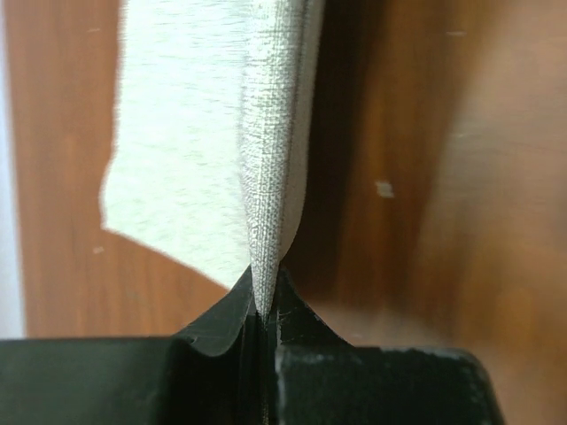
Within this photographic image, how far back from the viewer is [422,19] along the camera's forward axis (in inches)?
5.43

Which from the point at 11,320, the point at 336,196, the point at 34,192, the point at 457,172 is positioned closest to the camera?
the point at 457,172

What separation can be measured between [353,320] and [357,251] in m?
0.04

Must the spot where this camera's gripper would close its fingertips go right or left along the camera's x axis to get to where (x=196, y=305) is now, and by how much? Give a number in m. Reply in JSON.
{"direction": "left", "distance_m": 0.057}

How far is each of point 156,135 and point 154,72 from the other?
0.04 metres

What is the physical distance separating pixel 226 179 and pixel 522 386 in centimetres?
17.5

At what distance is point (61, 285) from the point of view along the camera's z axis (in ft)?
1.22

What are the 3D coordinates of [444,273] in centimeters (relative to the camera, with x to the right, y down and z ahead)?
(6.5, 2.4, 14.4)

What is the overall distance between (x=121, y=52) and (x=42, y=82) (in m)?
0.15

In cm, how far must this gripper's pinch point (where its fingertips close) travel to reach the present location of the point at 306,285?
4.3

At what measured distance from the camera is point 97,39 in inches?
11.12

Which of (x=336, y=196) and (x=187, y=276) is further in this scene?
(x=187, y=276)

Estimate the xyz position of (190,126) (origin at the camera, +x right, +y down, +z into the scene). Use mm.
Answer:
(-64, -58, 225)

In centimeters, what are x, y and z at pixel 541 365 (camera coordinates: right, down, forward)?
(9.4, 5.6, 12.7)

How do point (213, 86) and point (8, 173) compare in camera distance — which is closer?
point (213, 86)

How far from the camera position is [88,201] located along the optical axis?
0.32m

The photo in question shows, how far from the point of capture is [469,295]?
0.456 ft

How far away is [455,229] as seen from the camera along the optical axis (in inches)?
5.47

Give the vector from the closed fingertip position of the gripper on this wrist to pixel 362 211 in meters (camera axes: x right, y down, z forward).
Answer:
(0.042, -0.026, 0.013)

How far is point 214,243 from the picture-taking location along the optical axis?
0.728 ft

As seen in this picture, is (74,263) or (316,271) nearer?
(316,271)

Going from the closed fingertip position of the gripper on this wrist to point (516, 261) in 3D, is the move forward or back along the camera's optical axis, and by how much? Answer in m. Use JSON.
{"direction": "back", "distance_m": 0.020}

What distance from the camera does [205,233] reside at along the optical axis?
0.23 metres

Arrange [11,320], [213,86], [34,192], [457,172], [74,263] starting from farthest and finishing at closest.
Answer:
[11,320], [34,192], [74,263], [213,86], [457,172]

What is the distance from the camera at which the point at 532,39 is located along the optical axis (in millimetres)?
116

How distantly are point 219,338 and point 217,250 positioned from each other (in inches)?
5.91

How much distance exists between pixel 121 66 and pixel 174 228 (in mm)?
135
